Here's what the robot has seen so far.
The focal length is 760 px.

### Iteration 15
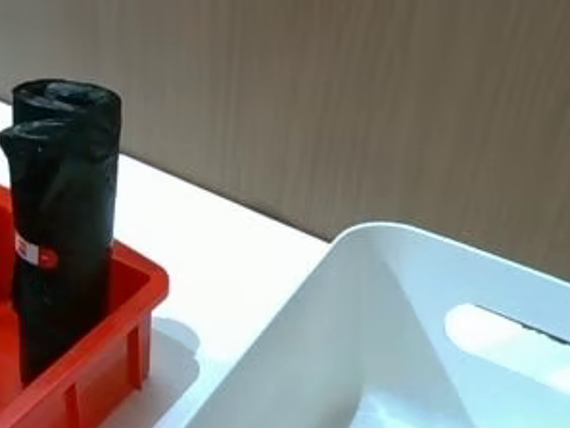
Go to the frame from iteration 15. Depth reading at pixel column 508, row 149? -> 43.6 cm.

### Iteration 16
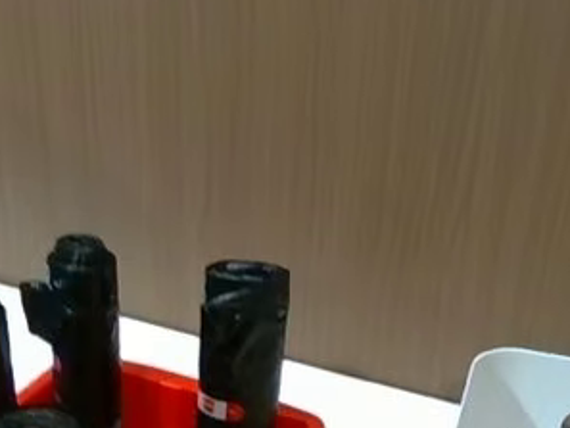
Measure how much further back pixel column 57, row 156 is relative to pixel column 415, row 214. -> 10.7 cm.
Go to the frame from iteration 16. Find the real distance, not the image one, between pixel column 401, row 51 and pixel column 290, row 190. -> 13.7 cm.

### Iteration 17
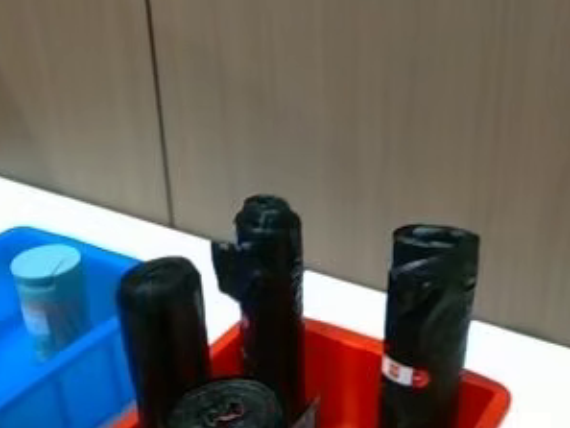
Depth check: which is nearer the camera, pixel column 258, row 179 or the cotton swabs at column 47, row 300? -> The cotton swabs at column 47, row 300.
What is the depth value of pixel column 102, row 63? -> 73.1 cm.
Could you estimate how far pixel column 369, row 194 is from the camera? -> 62.2 cm.
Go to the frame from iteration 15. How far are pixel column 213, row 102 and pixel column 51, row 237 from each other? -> 21.4 cm.
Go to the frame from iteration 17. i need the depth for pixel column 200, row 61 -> 66.5 cm.

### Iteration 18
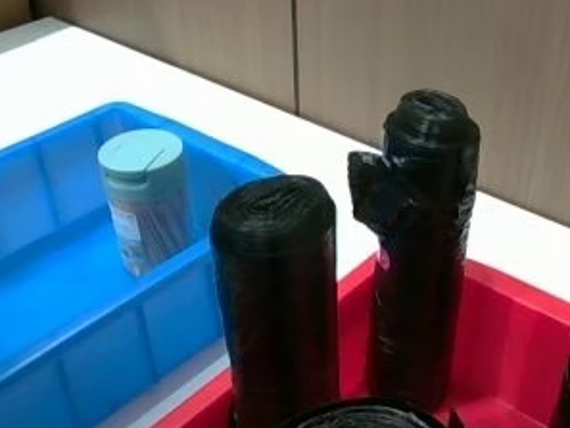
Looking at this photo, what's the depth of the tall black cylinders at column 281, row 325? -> 25.1 cm.
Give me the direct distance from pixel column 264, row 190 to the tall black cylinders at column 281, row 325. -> 4.5 cm.
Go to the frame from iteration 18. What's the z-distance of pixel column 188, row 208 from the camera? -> 46.4 cm.
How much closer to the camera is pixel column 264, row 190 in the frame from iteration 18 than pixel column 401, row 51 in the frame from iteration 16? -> 26.5 cm.

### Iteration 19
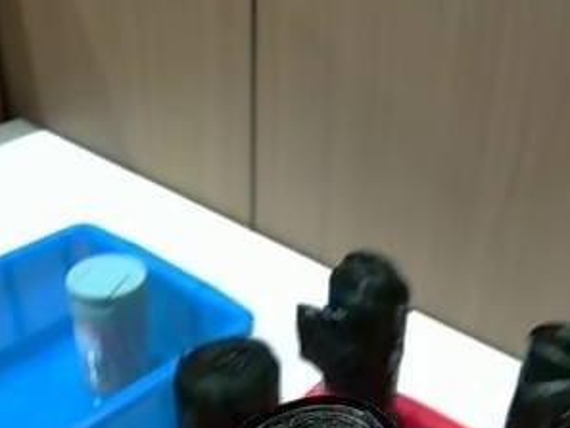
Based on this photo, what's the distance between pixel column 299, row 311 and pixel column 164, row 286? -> 16.7 cm.
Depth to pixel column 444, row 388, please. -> 51.9 cm.
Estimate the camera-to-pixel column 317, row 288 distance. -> 61.7 cm.
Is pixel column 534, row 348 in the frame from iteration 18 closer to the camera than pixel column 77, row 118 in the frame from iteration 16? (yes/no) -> Yes.

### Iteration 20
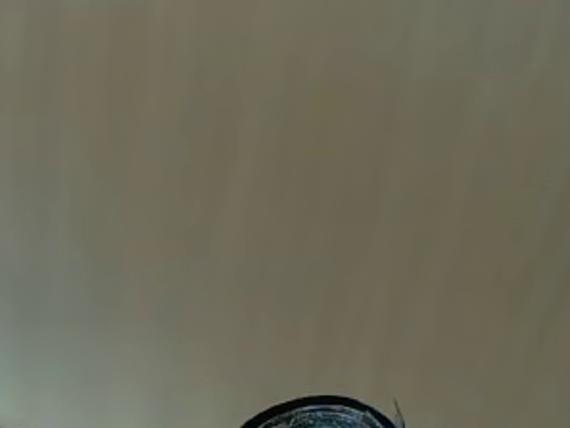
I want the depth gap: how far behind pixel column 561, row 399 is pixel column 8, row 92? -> 9.3 cm.
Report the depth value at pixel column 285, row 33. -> 42.4 cm.
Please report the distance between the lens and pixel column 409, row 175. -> 41.8 cm.
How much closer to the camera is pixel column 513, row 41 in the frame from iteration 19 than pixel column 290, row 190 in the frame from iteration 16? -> 11.8 cm.
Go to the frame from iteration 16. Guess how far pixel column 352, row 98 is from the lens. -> 54.0 cm.
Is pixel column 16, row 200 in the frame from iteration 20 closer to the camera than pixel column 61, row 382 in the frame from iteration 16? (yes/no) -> No.
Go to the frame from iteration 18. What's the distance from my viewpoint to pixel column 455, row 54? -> 51.1 cm.
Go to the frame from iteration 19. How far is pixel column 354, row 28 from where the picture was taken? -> 53.9 cm.
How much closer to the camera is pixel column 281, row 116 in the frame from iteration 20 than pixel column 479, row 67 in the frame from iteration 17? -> 9.0 cm.
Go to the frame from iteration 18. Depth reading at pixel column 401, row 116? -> 30.6 cm.
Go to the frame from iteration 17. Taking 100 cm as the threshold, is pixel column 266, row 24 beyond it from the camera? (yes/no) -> No.
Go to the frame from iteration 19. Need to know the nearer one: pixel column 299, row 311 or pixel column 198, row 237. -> Pixel column 299, row 311.
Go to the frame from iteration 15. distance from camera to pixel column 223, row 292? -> 48.7 cm.
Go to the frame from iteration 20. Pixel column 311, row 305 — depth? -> 46.6 cm.
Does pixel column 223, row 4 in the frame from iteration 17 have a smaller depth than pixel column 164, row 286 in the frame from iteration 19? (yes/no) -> No.
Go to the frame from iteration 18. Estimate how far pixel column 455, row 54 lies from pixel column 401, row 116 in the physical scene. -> 22.6 cm.
